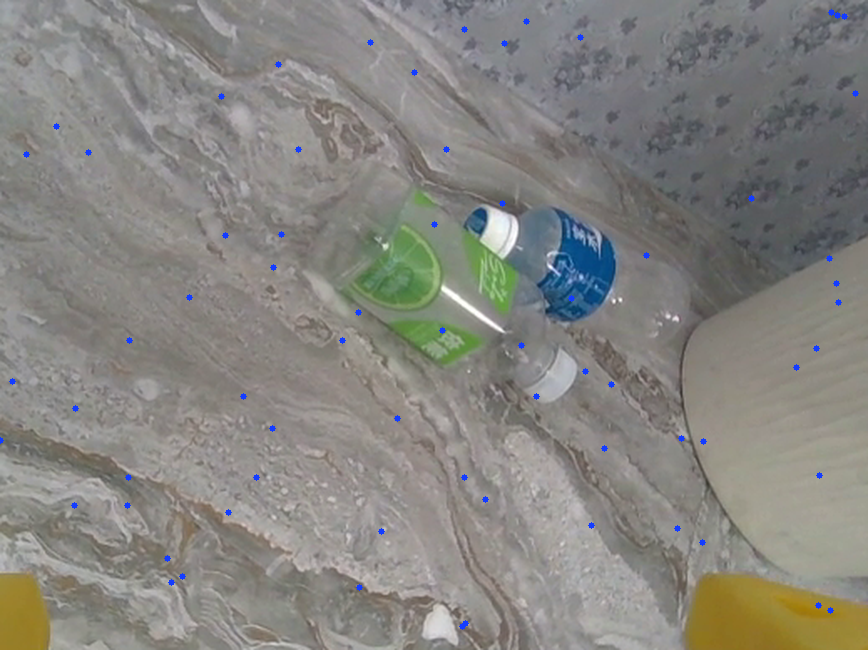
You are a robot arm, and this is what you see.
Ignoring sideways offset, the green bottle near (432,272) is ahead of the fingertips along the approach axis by 23.9 cm.
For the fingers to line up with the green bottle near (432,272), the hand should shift 3.3 cm right.
